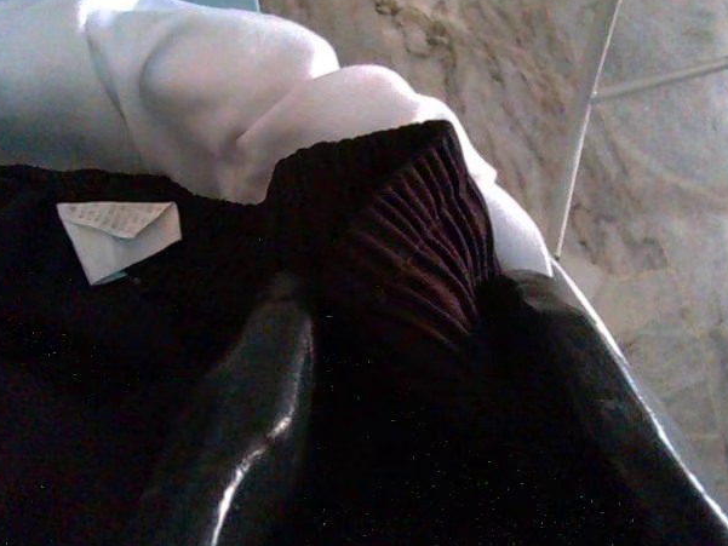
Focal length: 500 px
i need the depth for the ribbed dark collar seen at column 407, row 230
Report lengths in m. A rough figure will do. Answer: 0.08 meters.
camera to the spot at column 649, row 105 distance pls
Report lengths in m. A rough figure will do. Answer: 0.82 meters.
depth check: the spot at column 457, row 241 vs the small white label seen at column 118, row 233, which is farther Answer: The small white label seen at column 118, row 233.
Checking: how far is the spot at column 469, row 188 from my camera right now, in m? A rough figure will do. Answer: 0.09 meters.
